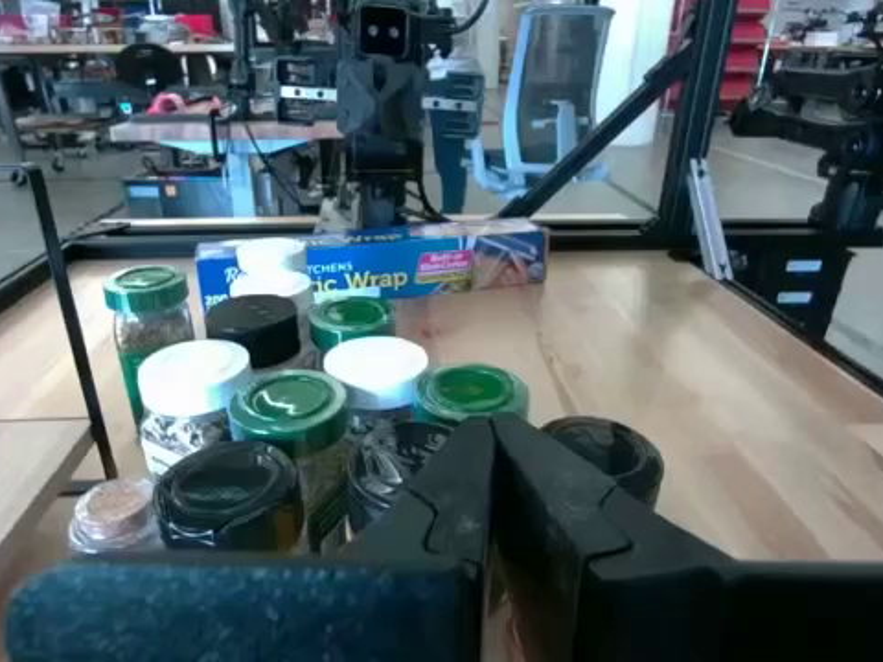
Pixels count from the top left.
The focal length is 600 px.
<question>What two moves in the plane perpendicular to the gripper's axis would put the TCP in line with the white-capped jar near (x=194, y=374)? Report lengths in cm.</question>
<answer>It's 10.5 cm left and 4.1 cm down in the gripper's frame.</answer>
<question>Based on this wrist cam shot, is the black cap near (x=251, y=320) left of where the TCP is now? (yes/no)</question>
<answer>Yes</answer>
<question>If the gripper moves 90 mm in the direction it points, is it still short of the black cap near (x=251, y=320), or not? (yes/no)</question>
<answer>Yes</answer>
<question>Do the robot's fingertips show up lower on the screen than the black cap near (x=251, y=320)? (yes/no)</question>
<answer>Yes.</answer>
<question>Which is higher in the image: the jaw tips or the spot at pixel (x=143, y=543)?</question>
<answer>The jaw tips are higher in the image.</answer>
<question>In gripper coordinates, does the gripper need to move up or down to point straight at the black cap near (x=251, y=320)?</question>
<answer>In the end effector's frame, pointing straight at the black cap near (x=251, y=320) requires the gripper to move down.</answer>
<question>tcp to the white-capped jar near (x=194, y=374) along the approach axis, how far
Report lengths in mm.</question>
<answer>124 mm along the approach axis.</answer>
